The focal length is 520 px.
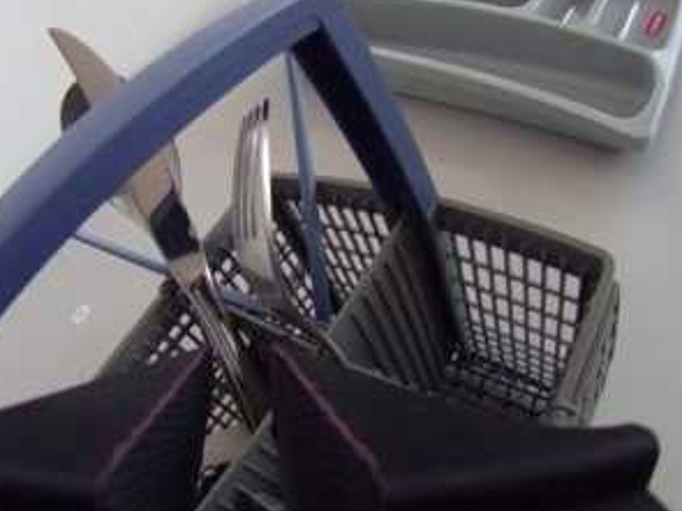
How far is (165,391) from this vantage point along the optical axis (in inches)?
2.85

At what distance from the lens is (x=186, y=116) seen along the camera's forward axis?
0.091 meters

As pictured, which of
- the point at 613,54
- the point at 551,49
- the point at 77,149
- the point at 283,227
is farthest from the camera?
the point at 551,49

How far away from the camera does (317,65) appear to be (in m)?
0.129

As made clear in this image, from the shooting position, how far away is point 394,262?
180 millimetres

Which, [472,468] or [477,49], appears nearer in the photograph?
[472,468]

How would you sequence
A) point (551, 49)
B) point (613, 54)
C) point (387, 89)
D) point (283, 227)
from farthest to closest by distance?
point (551, 49)
point (613, 54)
point (283, 227)
point (387, 89)

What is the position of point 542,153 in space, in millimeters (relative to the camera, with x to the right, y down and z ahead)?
(137, -65, 330)

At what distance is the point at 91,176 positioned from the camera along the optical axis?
7.9 cm

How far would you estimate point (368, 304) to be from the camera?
17.3 centimetres

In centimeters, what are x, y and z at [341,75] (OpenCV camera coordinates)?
(0.1, -4.6, 12.9)

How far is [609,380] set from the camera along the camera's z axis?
0.758 ft

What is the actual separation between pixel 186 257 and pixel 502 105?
9.95 inches

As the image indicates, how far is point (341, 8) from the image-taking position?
0.383 ft

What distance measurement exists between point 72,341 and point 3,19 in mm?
411

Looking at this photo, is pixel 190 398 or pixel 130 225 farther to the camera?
pixel 130 225

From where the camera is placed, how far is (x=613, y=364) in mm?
235

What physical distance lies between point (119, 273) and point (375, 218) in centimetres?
28.1

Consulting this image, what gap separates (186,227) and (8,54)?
0.516 meters

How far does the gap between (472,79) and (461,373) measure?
0.636 feet

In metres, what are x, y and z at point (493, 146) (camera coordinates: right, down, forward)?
(0.108, -0.073, 0.351)

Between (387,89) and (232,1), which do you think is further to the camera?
(232,1)

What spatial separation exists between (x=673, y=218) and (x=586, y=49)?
0.465 feet
